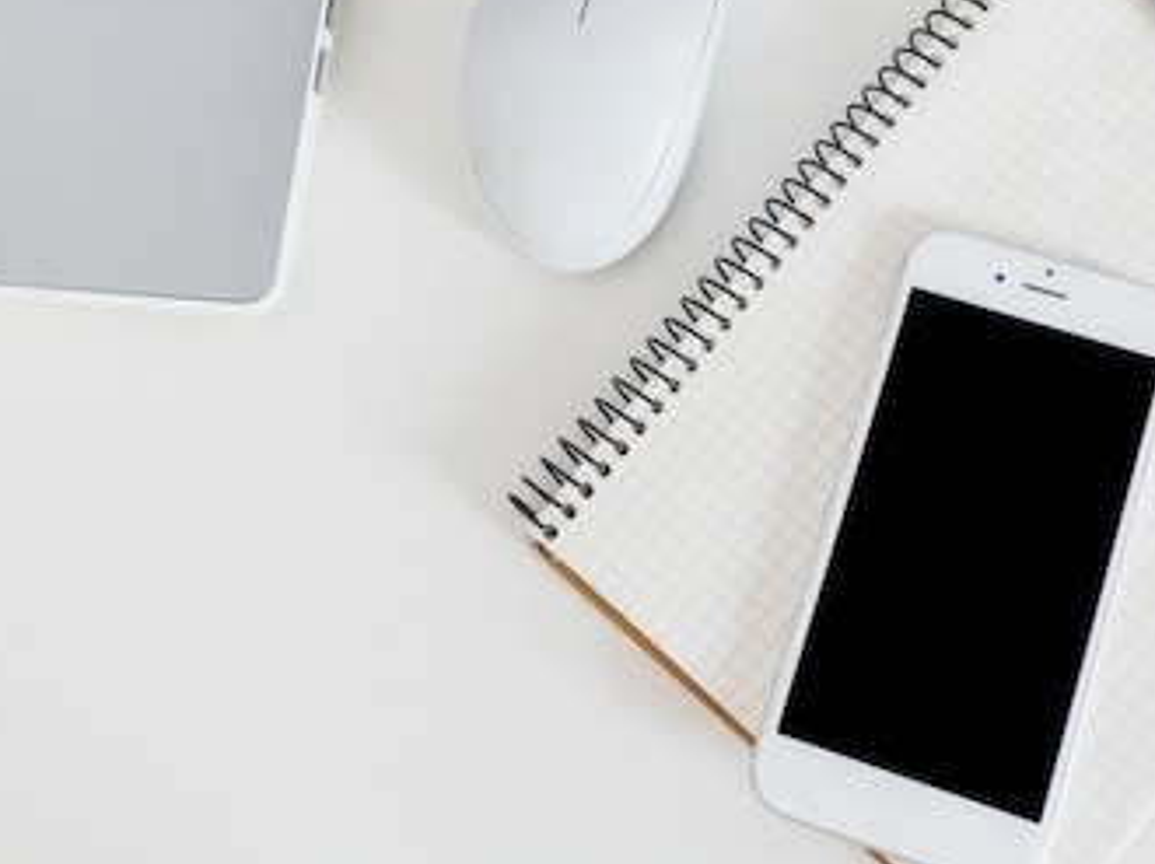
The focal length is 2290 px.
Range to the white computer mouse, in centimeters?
Around 57.7 centimeters.
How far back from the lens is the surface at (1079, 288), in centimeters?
Approximately 57.7 centimeters.
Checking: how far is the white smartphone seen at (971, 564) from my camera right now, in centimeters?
It's about 56.0 centimeters away.
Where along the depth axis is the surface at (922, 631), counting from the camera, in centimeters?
I'd estimate 55.8 centimeters.
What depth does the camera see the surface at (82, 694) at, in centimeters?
I'd estimate 60.2 centimeters.
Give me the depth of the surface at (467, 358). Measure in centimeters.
60.8 centimeters.
